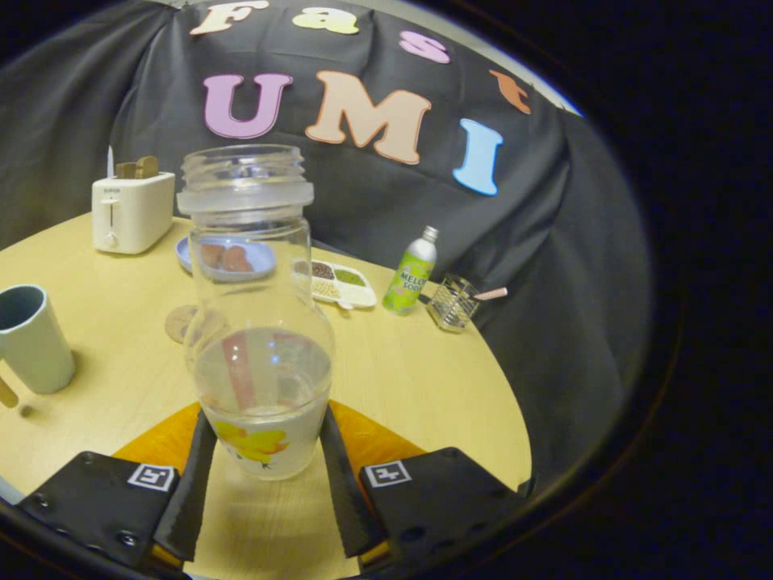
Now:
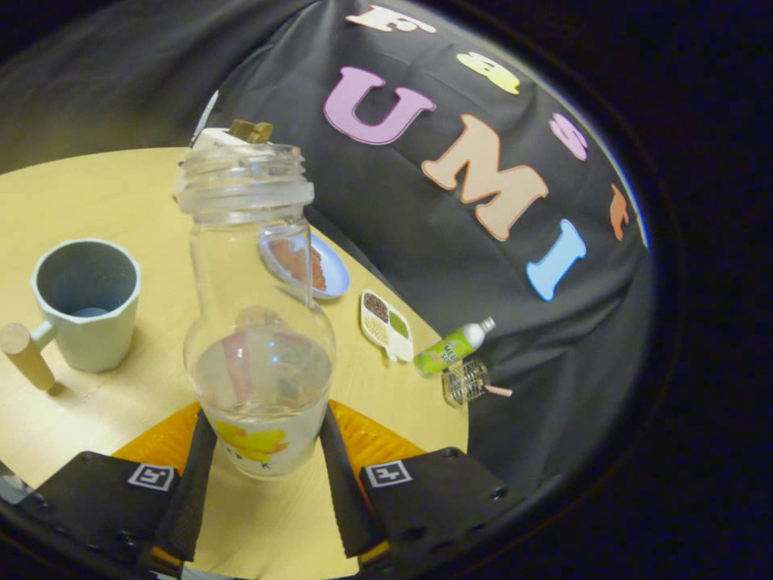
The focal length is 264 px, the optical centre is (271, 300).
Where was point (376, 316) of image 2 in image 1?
[317, 277]
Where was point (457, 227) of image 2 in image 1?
[370, 170]
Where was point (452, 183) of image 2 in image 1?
[340, 136]
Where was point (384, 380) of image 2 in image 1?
[350, 332]
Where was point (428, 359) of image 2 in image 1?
[393, 295]
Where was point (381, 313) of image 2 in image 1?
[324, 273]
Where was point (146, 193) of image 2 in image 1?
[76, 252]
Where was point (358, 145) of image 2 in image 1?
[243, 142]
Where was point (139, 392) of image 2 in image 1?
[96, 401]
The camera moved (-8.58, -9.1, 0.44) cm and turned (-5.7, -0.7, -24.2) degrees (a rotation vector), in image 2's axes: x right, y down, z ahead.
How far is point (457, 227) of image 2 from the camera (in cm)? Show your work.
Match in image 1: (370, 170)
Lens distortion: too large to triangulate
Depth by eye ~ 60.1 cm
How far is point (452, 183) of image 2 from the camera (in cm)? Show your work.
Match in image 1: (340, 136)
Lens distortion: too large to triangulate
Depth by eye ~ 54.8 cm
